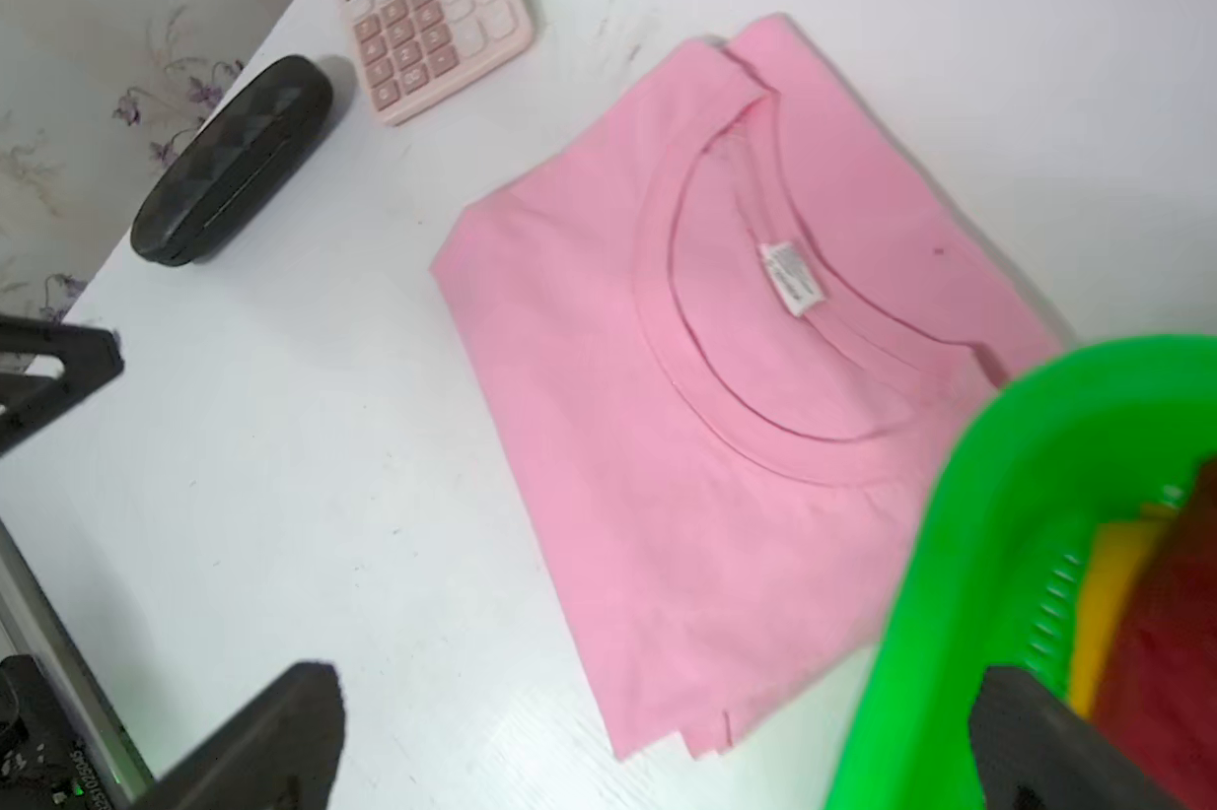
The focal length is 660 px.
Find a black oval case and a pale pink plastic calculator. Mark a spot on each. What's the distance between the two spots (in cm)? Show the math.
Black oval case: pixel (232, 160), depth ≈ 41.3 cm
Pale pink plastic calculator: pixel (427, 1), depth ≈ 41.5 cm
Difference in the image plane ≈ 15.3 cm
Depth difference = 41.5 − 41.3 = 0.2 cm
Total distance = √(difference in the image plane² + depth difference²) = √(15.3² + 0.2²) = 15.3 cm
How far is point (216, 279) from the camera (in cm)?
42.5
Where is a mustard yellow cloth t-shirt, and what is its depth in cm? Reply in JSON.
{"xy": [1108, 595], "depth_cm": 21.5}
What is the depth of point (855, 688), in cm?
25.2
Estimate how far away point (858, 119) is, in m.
0.32
